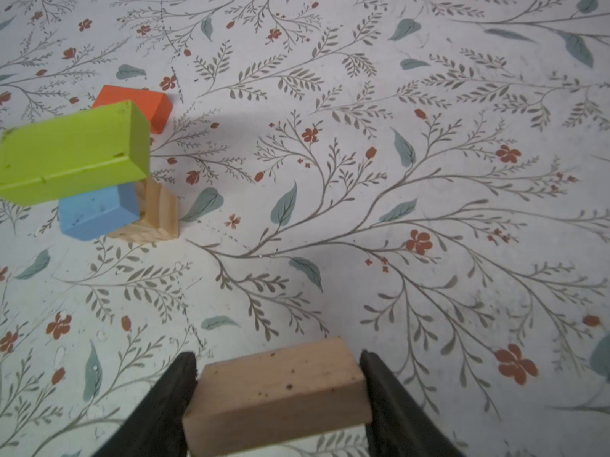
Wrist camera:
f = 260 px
**Find the distance between the plain bar at (278, 391) and the blue block at (95, 216).
a. 99 mm
b. 54 mm**
a

**Camera-wise, the plain bar at (278, 391) or the blue block at (95, 216), which is closer?
a. the plain bar
b. the blue block**
a

**Estimate the true distance between the spot at (203, 56) and the green bar at (70, 153).
a. 185 mm
b. 262 mm
c. 530 mm
d. 373 mm**
a

**What's the distance from my viewpoint to the green bar at (70, 153)?
a. 93 mm
b. 53 mm**
a

**the spot at (55, 85) further from lens than the spot at (374, 386)
a. No
b. Yes**
b

**depth check: the spot at (45, 353) vs the spot at (457, 122), which is farther
a. the spot at (45, 353)
b. the spot at (457, 122)**
b

**Distance of the spot at (473, 126) from the lens?
a. 200 mm
b. 407 mm**
a

**Depth estimate for the spot at (450, 196), please.
a. 366 mm
b. 183 mm
c. 92 mm
d. 729 mm**
b

